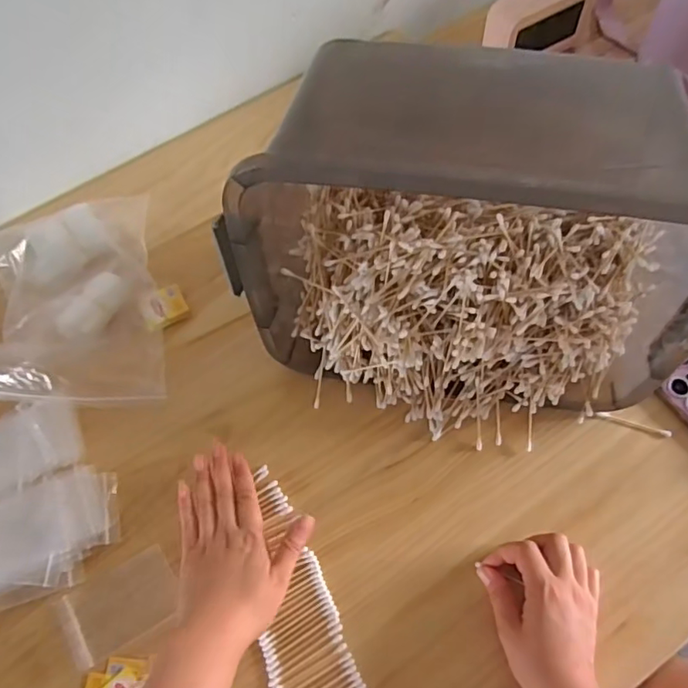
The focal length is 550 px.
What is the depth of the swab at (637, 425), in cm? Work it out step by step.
Endpoints: (592, 415), (672, 436)
True size ≈ 8.2 cm
Size in the image = sqrt((672 - 592)^2 + (436 - 415)^2) = 83 px
Distance from the camera = focal length * true size / size in the image = 550 * 8.2 / 83 = 54.3 cm
